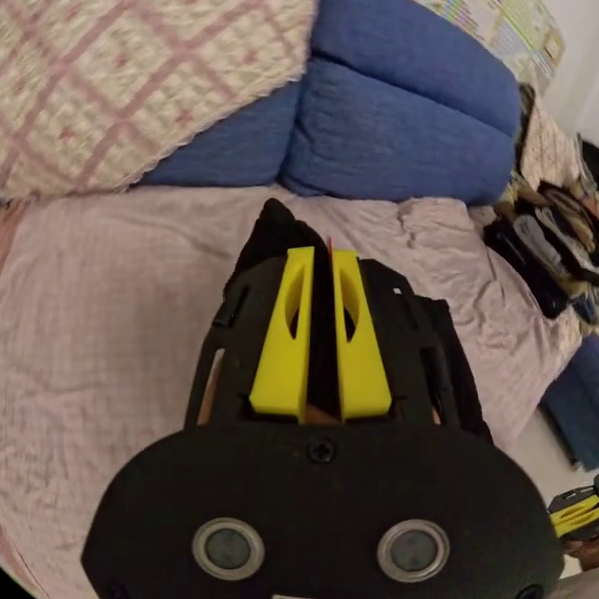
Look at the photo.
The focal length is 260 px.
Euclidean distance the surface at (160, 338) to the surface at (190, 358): 59 millimetres
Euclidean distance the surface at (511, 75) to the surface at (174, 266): 1471 millimetres
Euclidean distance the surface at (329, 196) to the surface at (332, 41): 428 millimetres
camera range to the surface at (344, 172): 624 millimetres
